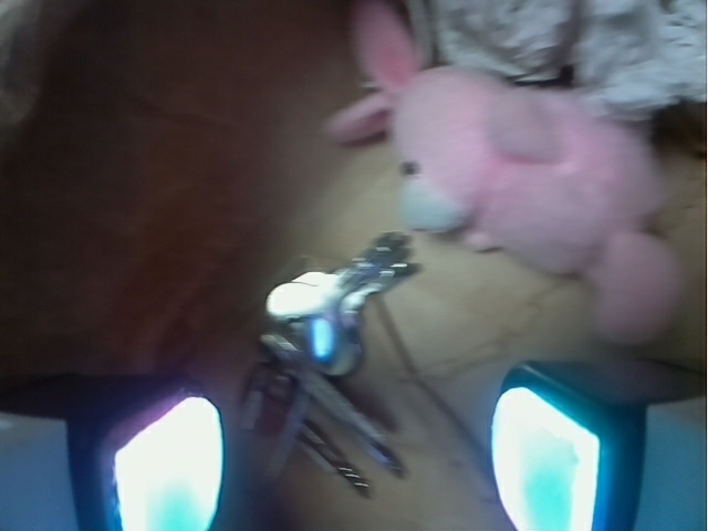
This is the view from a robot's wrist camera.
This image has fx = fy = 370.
> distance camera point 216,47
No need to be exact.
9 cm, roughly.
> Is the silver keys at pixel 331,354 nearer to the point the photo was taken from than the pink plush bunny at pixel 520,176?
no
> Quick one: point 179,238 nearer the lens than point 438,202?
no
> distance camera point 466,459
No need to be exact.
Approximately 10 cm.
> For this image, is point 397,99 less than 4 cm away from the camera?
no
> In this image, is point 84,222 over 5 cm away from the camera?
yes
